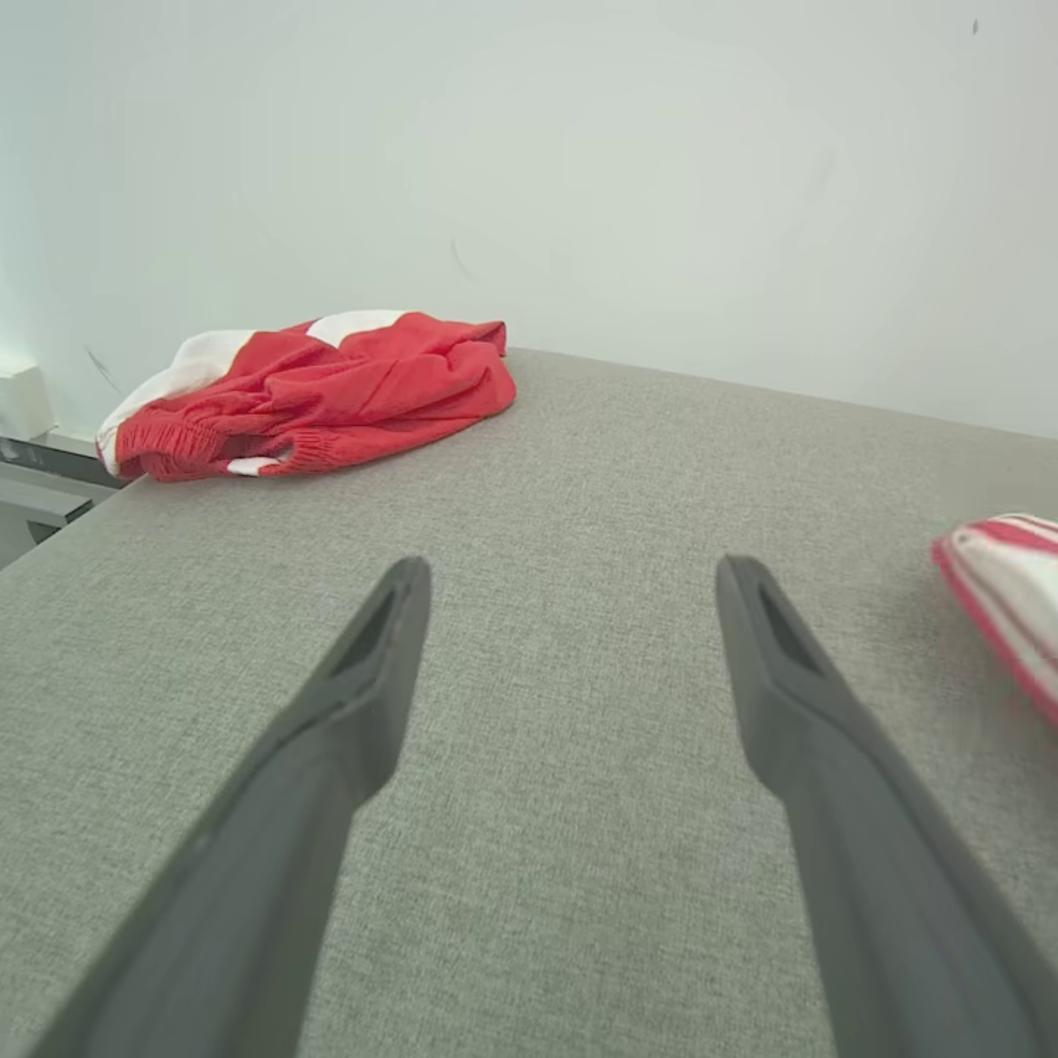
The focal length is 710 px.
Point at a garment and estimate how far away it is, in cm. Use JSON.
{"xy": [306, 398], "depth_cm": 33.1}
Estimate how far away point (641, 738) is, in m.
0.23
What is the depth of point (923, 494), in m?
0.35
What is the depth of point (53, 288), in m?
0.77
